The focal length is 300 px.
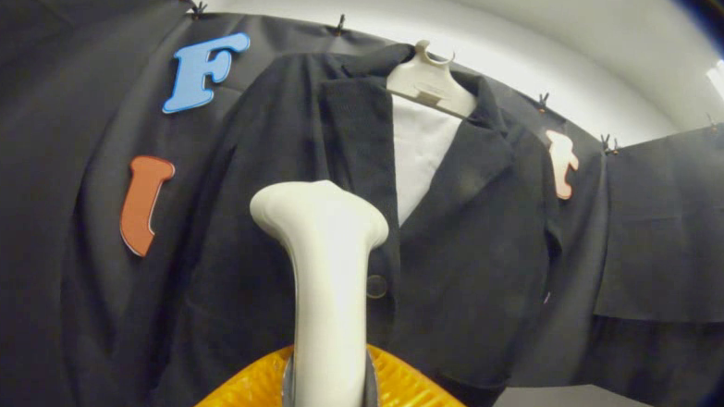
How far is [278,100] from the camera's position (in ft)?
0.861

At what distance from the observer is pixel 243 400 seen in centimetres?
7.5

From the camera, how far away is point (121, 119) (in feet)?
1.808

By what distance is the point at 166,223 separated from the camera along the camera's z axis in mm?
217

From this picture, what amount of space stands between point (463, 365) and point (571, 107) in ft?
4.116

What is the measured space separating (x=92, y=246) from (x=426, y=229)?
778 millimetres

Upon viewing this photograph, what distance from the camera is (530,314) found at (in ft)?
0.872

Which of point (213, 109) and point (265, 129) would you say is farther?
point (213, 109)

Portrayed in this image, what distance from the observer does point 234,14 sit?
73.4cm

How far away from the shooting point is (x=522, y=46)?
3.305 feet

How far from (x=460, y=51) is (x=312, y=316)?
3.682 ft

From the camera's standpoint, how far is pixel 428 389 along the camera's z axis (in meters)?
0.087

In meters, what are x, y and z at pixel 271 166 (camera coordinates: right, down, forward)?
(-0.074, -0.036, 0.236)

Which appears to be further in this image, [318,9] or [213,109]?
[318,9]

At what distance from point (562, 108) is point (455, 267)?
1.133 metres

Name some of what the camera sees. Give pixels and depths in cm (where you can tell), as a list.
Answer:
- black suit jacket [465,260]: 25.9 cm
- dark button [376,286]: 22.5 cm
- white hanger [429,82]
- cream-white garment steamer [326,306]: 11.5 cm

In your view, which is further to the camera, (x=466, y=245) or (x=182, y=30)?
(x=182, y=30)

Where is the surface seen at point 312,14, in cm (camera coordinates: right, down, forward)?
(-15.4, -78.8, 84.7)
